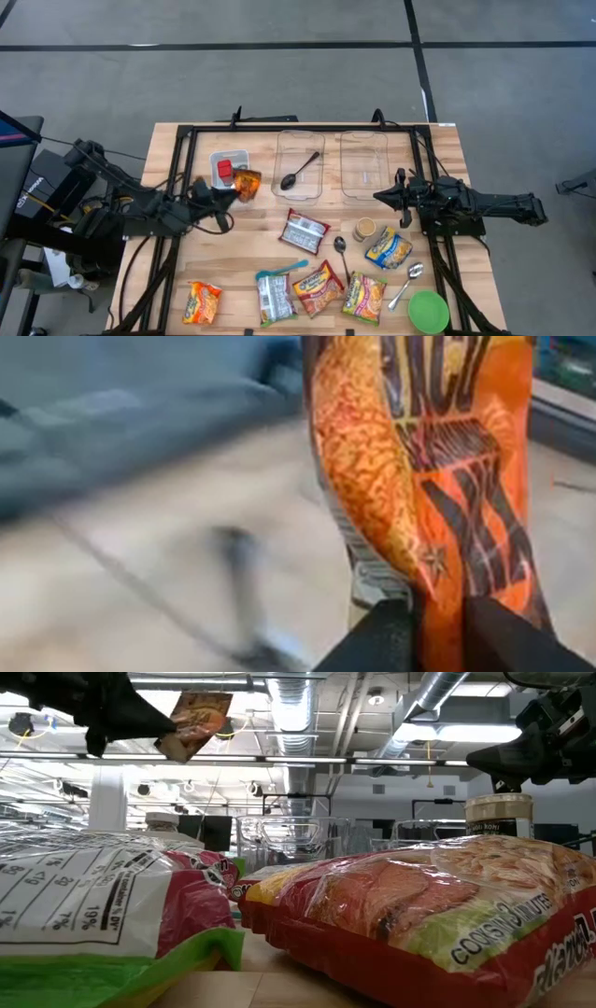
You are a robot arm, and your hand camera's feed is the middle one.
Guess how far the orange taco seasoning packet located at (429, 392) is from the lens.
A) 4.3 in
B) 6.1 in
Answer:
A
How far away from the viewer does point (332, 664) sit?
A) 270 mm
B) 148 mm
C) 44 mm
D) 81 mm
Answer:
D
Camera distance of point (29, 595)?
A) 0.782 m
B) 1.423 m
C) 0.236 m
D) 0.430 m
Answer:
D
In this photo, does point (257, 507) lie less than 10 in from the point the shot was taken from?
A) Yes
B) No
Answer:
B
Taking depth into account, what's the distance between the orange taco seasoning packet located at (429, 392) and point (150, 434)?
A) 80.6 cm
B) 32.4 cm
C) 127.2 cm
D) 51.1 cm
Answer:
D
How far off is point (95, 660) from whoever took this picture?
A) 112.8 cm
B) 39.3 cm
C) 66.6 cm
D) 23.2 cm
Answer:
B
